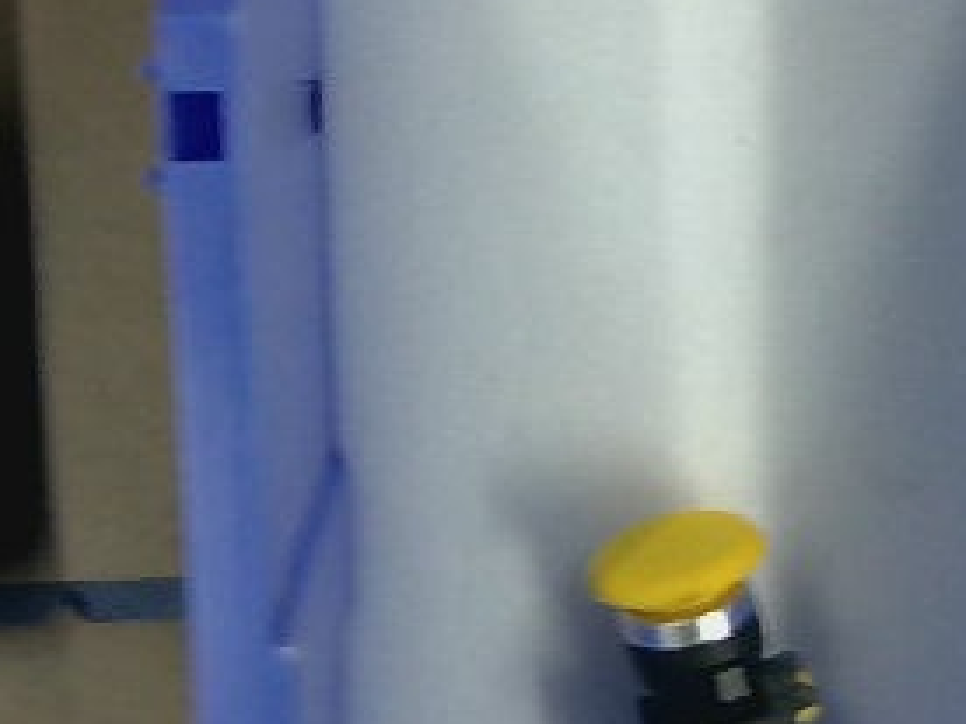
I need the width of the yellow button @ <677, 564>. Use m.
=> Around 0.035 m.
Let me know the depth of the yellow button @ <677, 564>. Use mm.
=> Around 338 mm.
